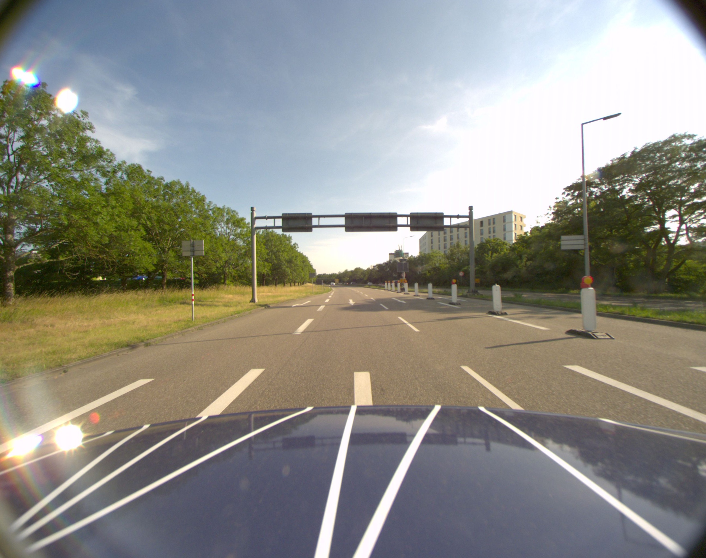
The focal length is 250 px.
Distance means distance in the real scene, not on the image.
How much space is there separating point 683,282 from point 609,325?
1136 inches

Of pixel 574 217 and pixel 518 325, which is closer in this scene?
pixel 518 325

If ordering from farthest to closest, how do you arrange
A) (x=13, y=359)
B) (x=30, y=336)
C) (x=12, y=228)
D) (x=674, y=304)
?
(x=674, y=304) > (x=12, y=228) > (x=30, y=336) > (x=13, y=359)

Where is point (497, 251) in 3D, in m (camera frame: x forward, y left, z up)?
(47.83, -27.63, 5.84)

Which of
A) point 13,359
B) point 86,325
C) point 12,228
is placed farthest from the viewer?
point 12,228

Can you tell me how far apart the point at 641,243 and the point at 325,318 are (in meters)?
27.2

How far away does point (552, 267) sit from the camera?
30.6 metres

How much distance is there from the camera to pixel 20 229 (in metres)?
13.8

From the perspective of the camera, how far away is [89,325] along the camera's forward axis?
987 centimetres

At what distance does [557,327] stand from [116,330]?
15.4 metres

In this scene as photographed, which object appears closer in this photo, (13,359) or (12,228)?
(13,359)

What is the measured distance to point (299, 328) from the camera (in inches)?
357

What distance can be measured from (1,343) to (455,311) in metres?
16.1

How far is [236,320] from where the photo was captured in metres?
11.9

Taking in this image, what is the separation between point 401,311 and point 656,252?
93.4 feet

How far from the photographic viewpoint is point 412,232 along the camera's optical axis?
1992 centimetres

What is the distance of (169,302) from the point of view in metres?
16.6

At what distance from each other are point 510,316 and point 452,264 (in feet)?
142

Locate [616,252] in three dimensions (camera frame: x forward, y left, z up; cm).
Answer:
(1972, -2082, 230)

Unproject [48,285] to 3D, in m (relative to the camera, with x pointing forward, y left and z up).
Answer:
(22.65, 27.97, -0.35)

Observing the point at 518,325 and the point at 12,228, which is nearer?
the point at 518,325

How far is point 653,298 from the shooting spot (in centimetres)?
1793

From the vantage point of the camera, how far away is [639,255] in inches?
856
